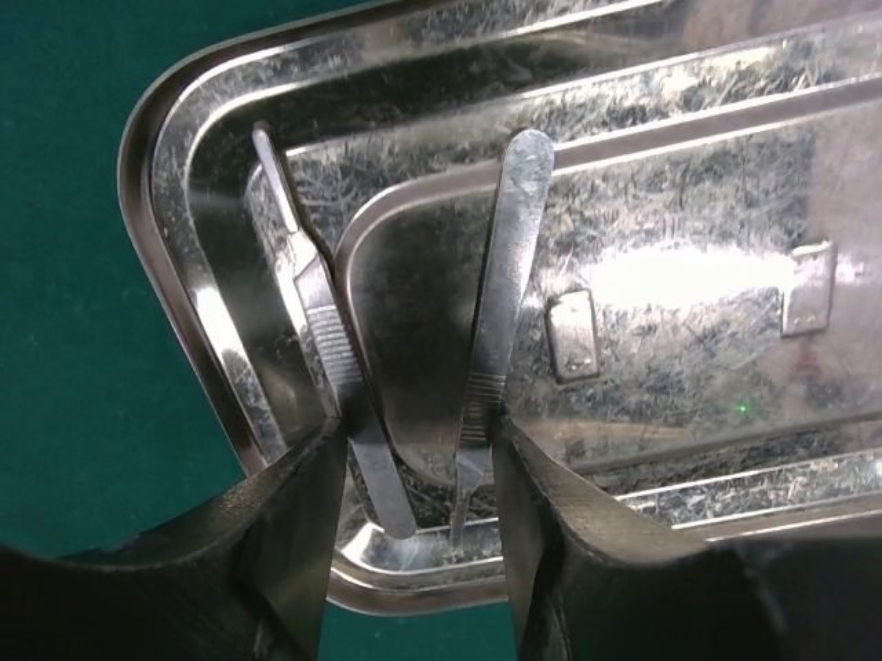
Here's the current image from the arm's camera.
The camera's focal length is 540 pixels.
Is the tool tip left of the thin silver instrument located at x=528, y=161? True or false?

true

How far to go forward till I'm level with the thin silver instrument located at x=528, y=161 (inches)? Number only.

1.1

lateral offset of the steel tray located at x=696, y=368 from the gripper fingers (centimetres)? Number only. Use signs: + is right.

7.5

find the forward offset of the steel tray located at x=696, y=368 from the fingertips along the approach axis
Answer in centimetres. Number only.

0.8

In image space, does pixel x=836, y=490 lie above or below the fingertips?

below

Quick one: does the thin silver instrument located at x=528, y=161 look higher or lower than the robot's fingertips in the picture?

higher

